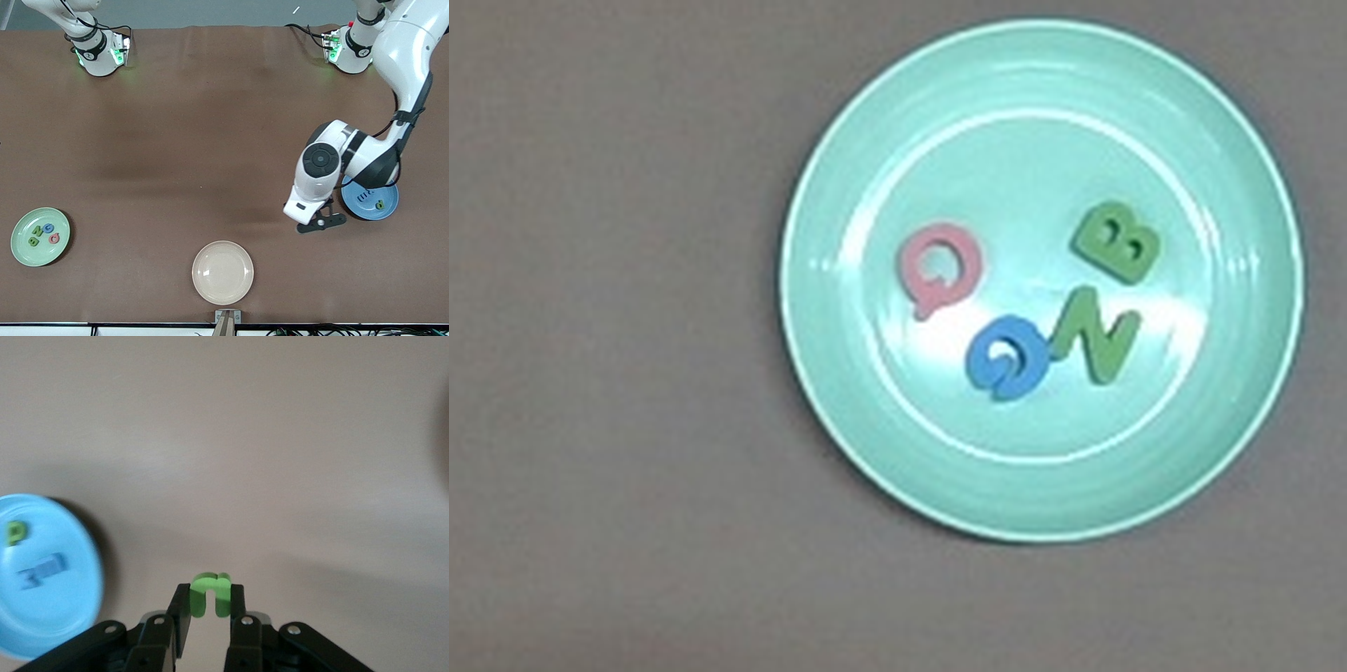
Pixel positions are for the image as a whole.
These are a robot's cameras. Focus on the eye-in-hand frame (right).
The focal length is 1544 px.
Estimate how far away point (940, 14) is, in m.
0.60
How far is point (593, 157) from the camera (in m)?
0.60
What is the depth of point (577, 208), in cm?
60.3
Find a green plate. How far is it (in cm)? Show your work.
Position in the image: (855, 360)
Opposite edges: (781, 282), (1305, 282)
Size in pixels = 1305 - 781 = 524 px
Actual size ≈ 19.9 cm
Distance from the camera = focal length × actual size / size in pixels = 1544 × 19.9 / 524 = 58.6 cm
